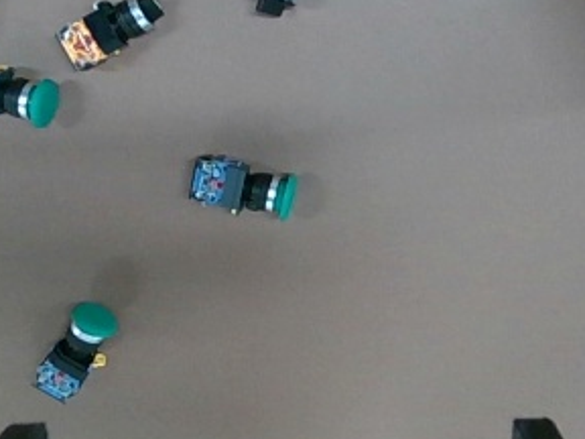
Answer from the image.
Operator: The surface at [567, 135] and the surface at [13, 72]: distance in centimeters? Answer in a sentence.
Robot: Measured in 3D, the distance from the surface at [567, 135] to the surface at [13, 72] is 44.0 centimetres.
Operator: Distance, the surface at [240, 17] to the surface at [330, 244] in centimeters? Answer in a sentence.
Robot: In the real scene, the surface at [240, 17] and the surface at [330, 244] are separated by 19.5 centimetres, point to point.
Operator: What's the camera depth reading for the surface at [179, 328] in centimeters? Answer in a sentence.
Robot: In this image, the depth of the surface at [179, 328] is roughly 67.2 centimetres.
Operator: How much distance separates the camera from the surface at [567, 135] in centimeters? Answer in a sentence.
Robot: The camera sees the surface at [567, 135] at a depth of 60.8 centimetres.
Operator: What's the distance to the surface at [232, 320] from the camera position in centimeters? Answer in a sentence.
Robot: The z-distance from the camera to the surface at [232, 320] is 66.7 centimetres.
